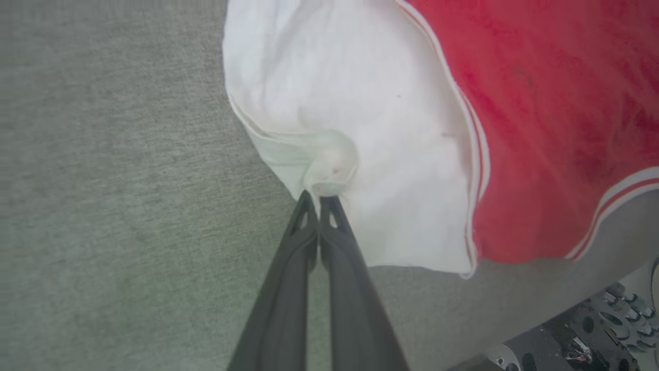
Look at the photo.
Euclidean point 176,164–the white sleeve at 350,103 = 0.08 metres.
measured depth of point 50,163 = 0.09 metres.
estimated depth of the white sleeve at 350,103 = 0.12 metres.
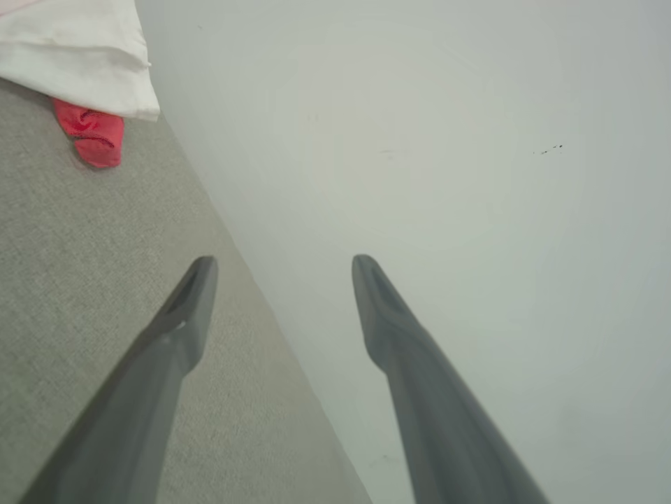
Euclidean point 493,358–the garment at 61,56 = 0.87 metres.
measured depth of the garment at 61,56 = 0.18 metres.
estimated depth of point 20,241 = 0.16 metres.
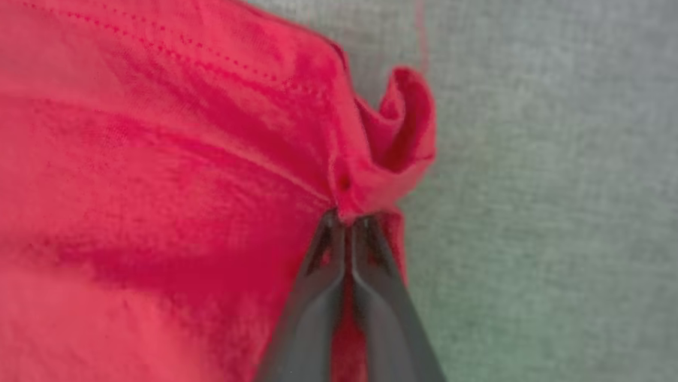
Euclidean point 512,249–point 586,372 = 0.04 metres.
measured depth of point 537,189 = 0.09 metres.
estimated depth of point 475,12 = 0.08 metres.
